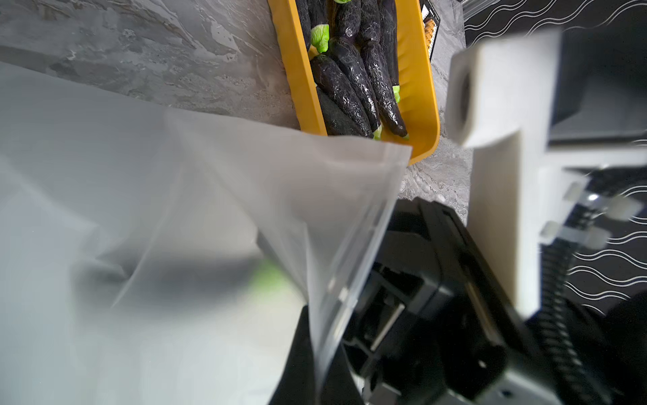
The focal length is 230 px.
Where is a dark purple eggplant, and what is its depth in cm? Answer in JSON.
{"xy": [349, 21], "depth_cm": 30.5}
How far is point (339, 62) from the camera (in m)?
0.308
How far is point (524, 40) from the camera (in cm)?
6.1
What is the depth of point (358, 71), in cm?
31.3
